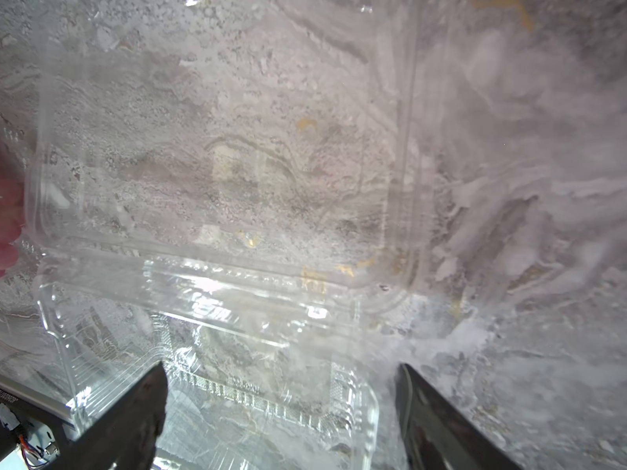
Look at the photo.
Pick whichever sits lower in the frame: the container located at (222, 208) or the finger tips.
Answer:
The finger tips
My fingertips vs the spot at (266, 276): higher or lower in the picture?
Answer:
Lower
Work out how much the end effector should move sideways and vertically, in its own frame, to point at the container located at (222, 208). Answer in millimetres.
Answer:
31mm to the left and 33mm up
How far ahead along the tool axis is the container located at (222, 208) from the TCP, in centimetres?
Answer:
About 7.4cm
